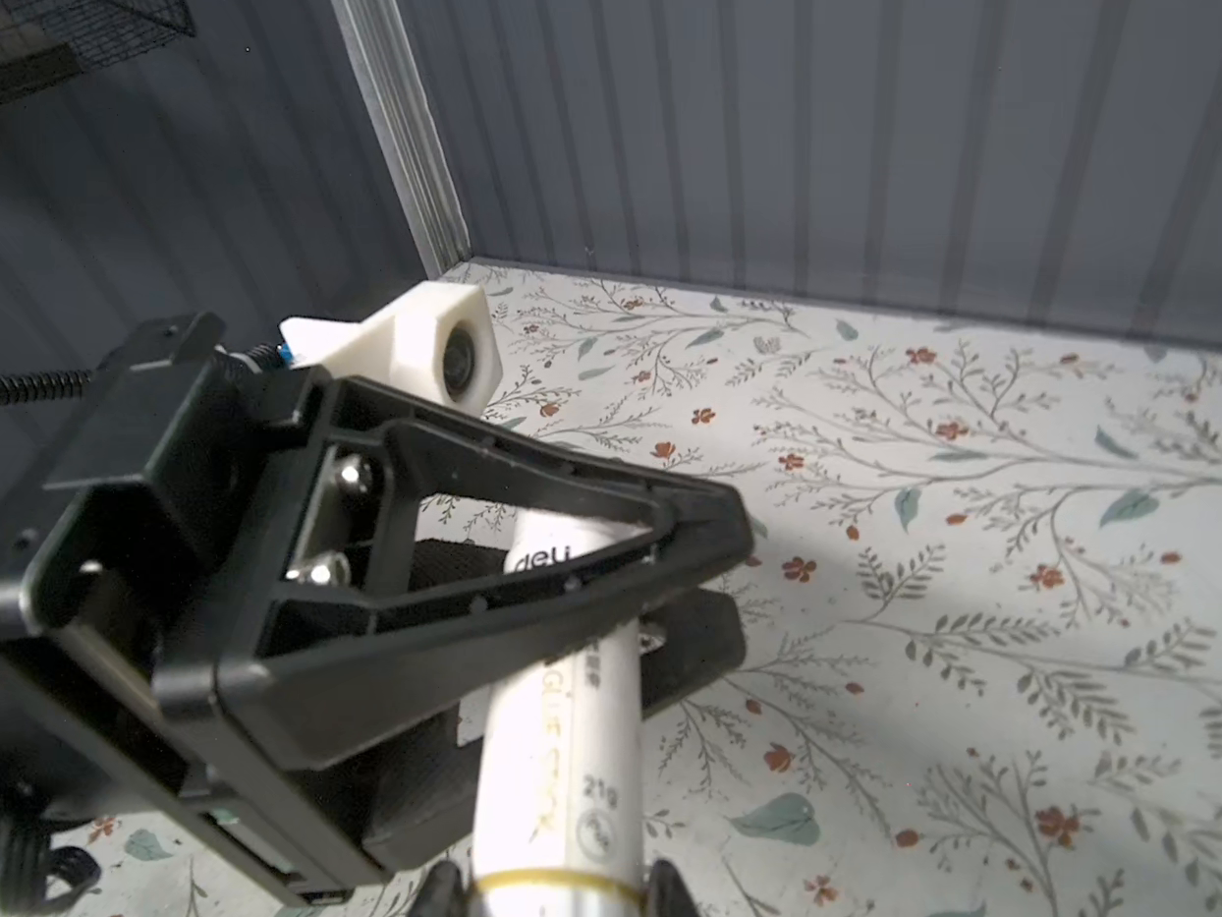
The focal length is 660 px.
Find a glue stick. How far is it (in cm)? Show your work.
Location: (556, 762)
Endpoints: (473, 843), (641, 845)
Size in pixels = √((641 - 473)² + (845 - 843)²) = 168 px
Actual size ≈ 2.2 cm
Depth = focal length × actual size / size in pixels = 660 × 2.2 / 168 = 8.6 cm
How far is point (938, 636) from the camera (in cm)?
30.0
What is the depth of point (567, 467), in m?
0.12
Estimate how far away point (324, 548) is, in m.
0.10
